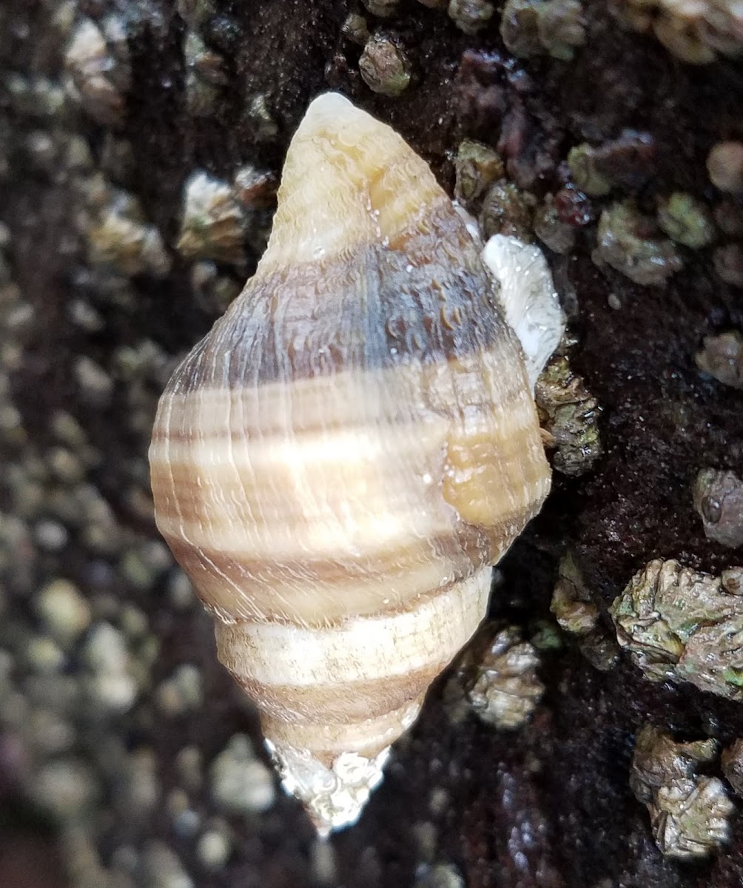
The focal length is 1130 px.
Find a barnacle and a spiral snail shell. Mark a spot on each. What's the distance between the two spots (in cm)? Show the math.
Barnacle: at (681, 794), depth ≈ 4.8 cm
Spiral snail shell: at (347, 456), depth ≈ 4.0 cm
Gap across the image ≈ 2.0 cm
Depth gap = 4.8 - 4.0 = 0.8 cm
Straight-line distance = sqrt(gap across the image^2 + depth gap^2) = sqrt(2.0^2 + 0.8^2) = 2.2 cm
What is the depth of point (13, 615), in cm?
5.4
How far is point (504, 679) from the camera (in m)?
0.055
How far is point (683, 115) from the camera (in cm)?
4.1
